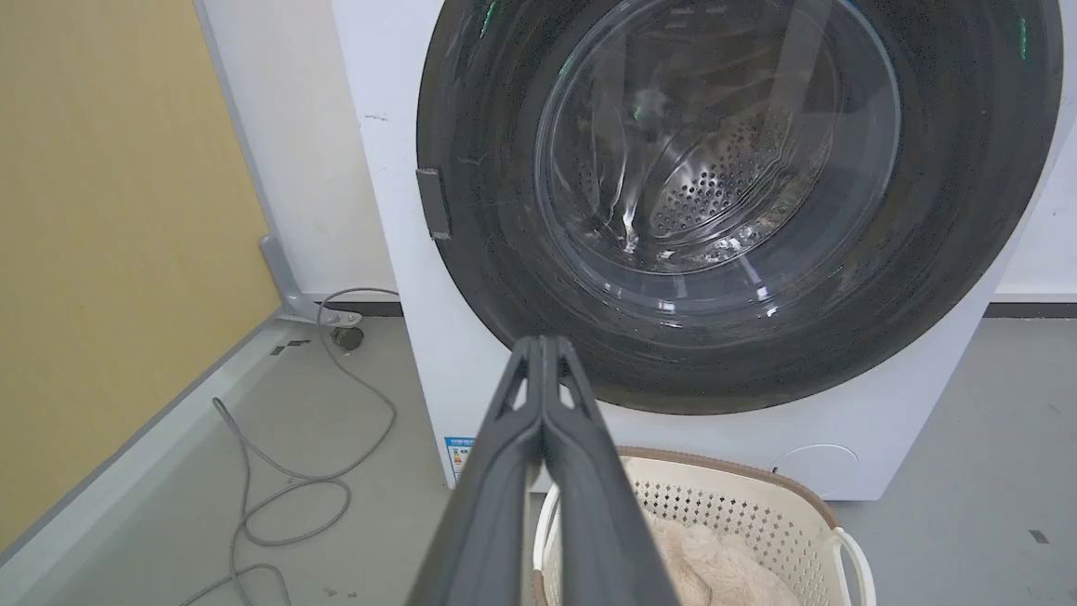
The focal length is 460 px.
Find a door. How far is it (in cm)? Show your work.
Pixel: (974, 187)
Opposite edges: (424, 207), (1025, 207)
Apparent span = 1025 - 424 = 601 px
Physical span ≈ 48.0 cm
Depth = focal length * physical span / apparent span = 460 * 48.0 / 601 = 36.7 cm
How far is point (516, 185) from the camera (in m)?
0.408
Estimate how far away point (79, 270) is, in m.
0.620
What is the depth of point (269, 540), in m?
0.640
